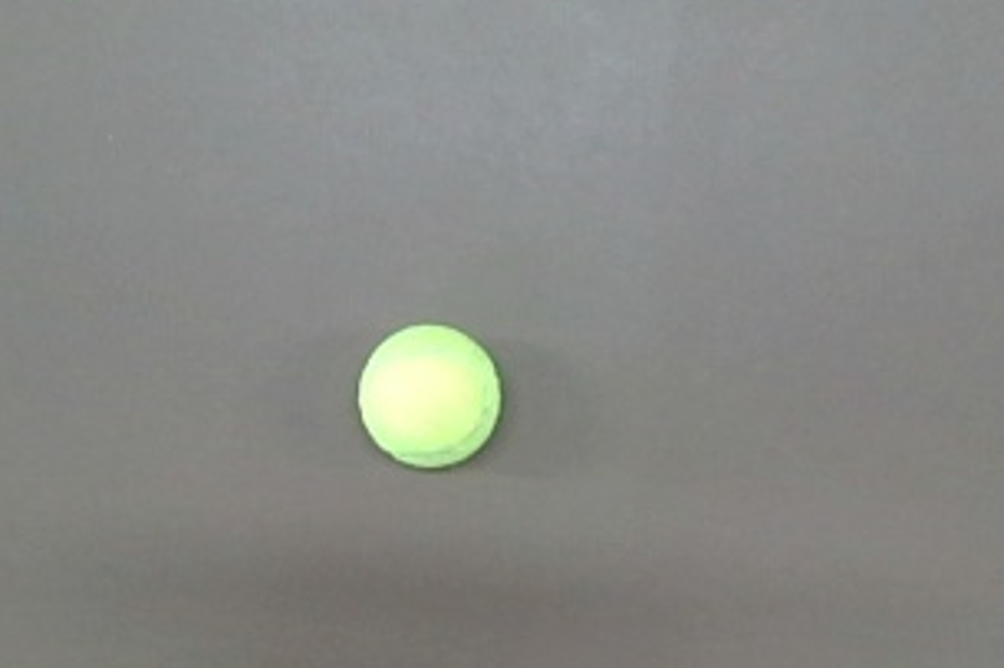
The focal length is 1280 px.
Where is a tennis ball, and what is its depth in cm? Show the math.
Position in the image: (429, 386)
Endpoints: (429, 327), (429, 468)
Span in the image = 468 - 327 = 141 px
Actual span: about 6.5 cm
Distance from the camera = focal length * actual span / span in the image = 1280 * 6.5 / 141 = 59.0 cm
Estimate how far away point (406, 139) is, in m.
0.613
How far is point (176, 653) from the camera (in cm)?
64.1
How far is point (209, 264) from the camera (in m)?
0.620
